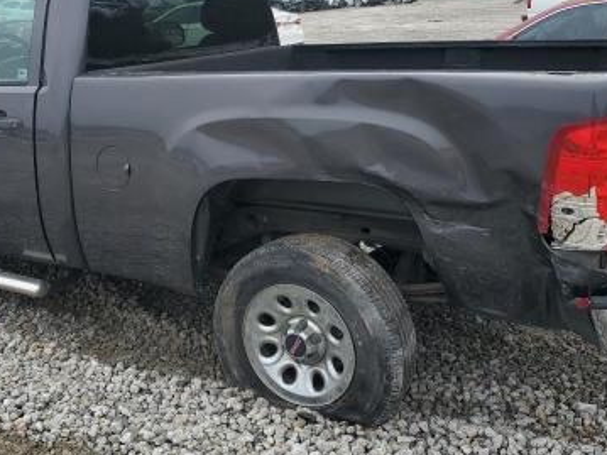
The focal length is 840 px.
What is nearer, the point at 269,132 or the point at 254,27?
the point at 269,132

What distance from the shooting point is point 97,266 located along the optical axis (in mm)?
3905

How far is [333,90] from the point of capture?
3122 millimetres

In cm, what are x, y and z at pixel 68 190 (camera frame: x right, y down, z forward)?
(-108, -17, 378)

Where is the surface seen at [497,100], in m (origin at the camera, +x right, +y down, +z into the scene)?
(0.64, -0.42, 2.84)

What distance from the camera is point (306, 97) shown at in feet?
10.4

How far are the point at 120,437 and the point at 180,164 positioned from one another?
1.15 metres

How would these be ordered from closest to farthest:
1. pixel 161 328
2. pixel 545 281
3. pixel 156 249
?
1. pixel 545 281
2. pixel 156 249
3. pixel 161 328

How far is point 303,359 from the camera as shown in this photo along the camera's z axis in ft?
11.5

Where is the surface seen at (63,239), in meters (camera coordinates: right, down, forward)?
(-1.14, 0.06, 3.91)

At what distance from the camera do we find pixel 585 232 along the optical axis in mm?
2828

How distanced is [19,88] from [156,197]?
3.09 ft

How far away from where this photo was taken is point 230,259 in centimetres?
409

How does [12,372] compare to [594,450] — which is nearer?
[594,450]

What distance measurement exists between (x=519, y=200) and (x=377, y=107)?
23.1 inches

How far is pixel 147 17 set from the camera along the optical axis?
412cm

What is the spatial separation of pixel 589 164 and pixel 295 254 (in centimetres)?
116

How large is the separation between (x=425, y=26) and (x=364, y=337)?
94.5ft

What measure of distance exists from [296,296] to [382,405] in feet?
1.76

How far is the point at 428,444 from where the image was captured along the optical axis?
134 inches

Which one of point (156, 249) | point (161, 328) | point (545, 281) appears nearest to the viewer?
point (545, 281)

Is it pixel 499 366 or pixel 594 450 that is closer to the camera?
pixel 594 450

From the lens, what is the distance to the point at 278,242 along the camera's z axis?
3.50 metres
